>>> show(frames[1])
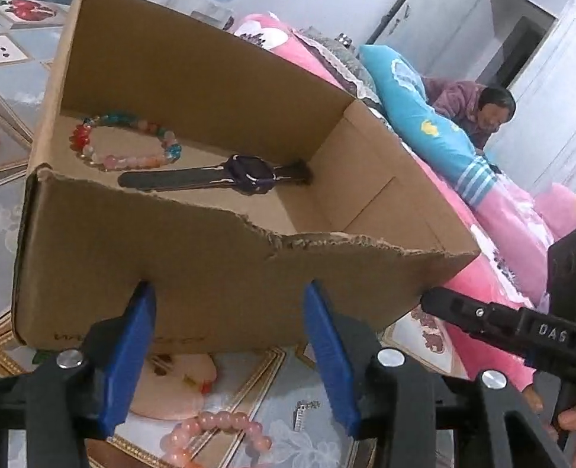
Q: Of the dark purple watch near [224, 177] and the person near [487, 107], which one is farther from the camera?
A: The person
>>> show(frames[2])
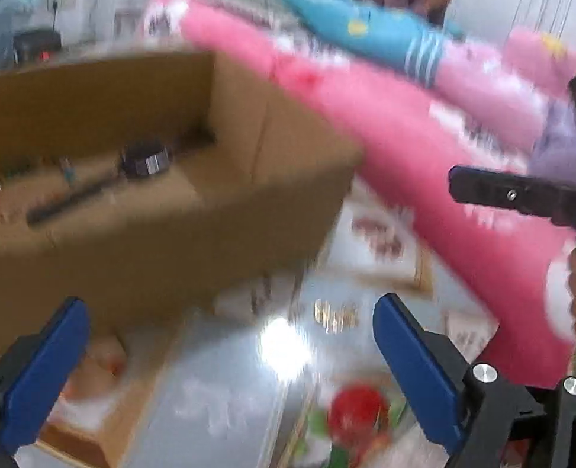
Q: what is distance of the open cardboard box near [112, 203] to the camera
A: 11.6 in
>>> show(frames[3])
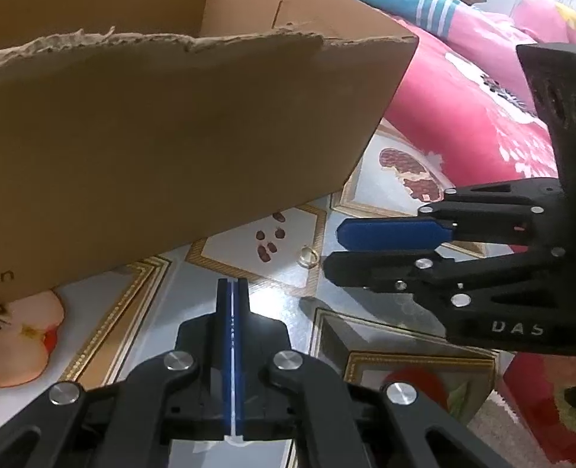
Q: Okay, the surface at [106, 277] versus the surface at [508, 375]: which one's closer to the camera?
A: The surface at [106, 277]
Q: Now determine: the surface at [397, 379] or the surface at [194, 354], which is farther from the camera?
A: The surface at [397, 379]
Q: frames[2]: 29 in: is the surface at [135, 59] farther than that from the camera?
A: No
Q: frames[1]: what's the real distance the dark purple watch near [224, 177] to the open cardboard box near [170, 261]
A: 8.3 in
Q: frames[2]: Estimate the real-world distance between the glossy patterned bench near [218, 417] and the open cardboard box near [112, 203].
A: 8.0 in
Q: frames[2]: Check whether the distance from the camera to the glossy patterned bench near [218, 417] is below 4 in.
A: No
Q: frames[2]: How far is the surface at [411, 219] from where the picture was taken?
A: 17.4 in
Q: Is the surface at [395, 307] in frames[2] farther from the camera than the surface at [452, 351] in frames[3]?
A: No
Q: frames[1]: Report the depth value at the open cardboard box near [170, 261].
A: 4.4 in
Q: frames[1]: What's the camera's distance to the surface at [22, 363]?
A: 4.9 in
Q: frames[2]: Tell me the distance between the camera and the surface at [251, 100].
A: 12.9 in
